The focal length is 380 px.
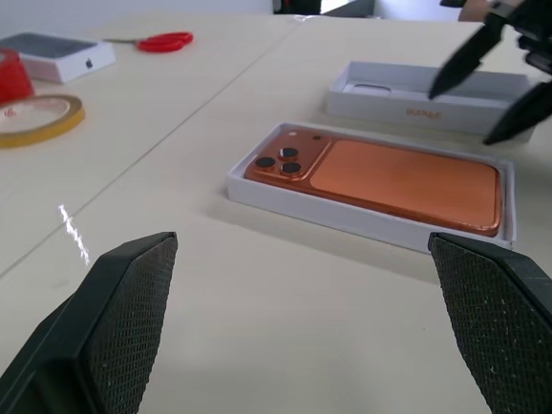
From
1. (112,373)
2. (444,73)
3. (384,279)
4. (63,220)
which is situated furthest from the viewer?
(444,73)

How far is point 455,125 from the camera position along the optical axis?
0.327 metres

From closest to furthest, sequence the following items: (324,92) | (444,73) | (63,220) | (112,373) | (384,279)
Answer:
(112,373), (384,279), (63,220), (444,73), (324,92)

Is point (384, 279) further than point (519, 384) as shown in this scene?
Yes

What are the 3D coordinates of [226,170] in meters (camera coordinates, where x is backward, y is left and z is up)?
(-0.294, 0.038, 0.029)

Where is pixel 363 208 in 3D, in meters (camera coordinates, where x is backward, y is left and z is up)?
(-0.228, -0.052, -0.001)

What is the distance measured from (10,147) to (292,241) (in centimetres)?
28.8

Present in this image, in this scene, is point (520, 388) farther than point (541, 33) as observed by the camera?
No

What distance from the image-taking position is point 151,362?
8.0 centimetres

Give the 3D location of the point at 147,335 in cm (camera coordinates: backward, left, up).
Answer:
(-7.9, 2.7, -2.7)

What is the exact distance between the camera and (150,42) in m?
0.571

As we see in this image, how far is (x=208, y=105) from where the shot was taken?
393 mm

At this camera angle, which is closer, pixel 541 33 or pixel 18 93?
pixel 541 33

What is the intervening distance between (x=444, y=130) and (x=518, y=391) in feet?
0.989

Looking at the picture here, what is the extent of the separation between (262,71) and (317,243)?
1.041ft

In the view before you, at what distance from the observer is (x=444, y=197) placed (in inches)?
8.88

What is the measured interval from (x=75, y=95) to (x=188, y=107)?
0.495 feet

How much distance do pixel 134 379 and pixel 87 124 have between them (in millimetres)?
361

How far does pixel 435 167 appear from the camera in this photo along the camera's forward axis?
253mm

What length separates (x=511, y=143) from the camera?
30.7 cm

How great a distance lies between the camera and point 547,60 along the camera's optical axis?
250mm

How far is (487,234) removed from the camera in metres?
0.205

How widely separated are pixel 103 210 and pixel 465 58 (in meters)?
0.295
